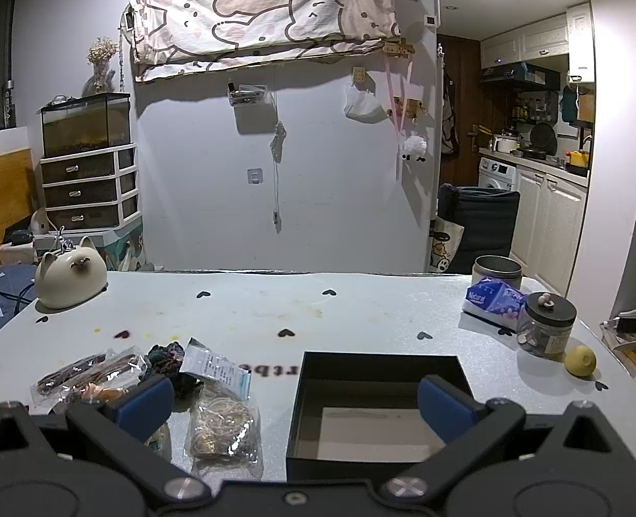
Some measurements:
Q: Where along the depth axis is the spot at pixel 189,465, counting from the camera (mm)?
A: Approx. 356 mm.
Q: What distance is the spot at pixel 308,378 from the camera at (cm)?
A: Approx. 46.6 cm.
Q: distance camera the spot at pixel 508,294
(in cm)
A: Approx. 63.1 cm.
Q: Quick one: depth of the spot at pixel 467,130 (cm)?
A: Approx. 316.9 cm.
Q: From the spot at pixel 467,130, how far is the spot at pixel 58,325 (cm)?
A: Approx. 343.3 cm.
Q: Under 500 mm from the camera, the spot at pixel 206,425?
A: Yes.
